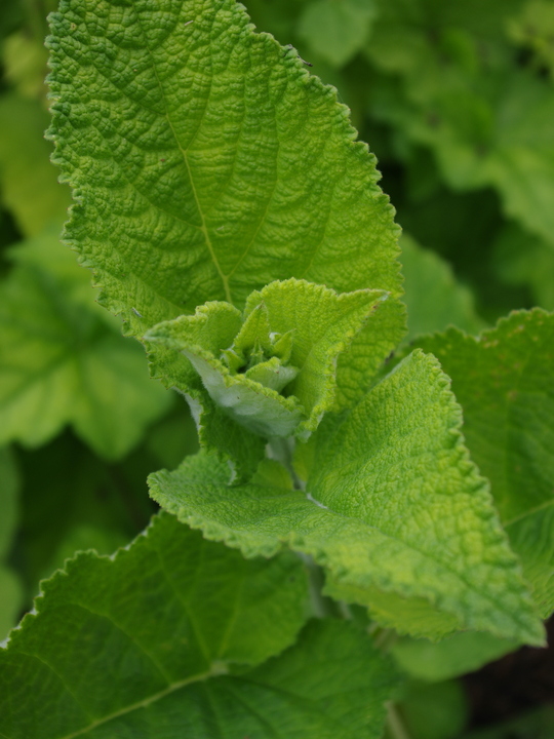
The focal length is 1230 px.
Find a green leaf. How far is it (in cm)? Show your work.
Location: (381, 512)
Opposite edges: (153, 475), (516, 561)
Size in the image = √((516 - 153)² + (561 - 475)²) = 373 px
Real size ≈ 6.7 cm
Depth = focal length · real size / size in the image = 1230 · 6.7 / 373 = 22.1 cm
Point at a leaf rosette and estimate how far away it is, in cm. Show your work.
Location: (262, 355)
Opposite edges: (165, 382), (387, 296)
Size in the image = √((387 - 165)² + (382 - 296)²) = 238 px
Real size ≈ 4.7 cm
Depth = focal length · real size / size in the image = 1230 · 4.7 / 238 = 24.3 cm
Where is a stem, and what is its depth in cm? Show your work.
Location: (317, 593)
Opposite edges: (301, 552), (329, 617)
Size in the image = √((329 - 301)² + (617 - 552)²) = 71 px
Real size ≈ 1.8 cm
Depth = focal length · real size / size in the image = 1230 · 1.8 / 71 = 31.2 cm
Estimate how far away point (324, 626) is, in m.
0.30
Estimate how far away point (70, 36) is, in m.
0.24
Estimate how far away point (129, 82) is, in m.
0.24
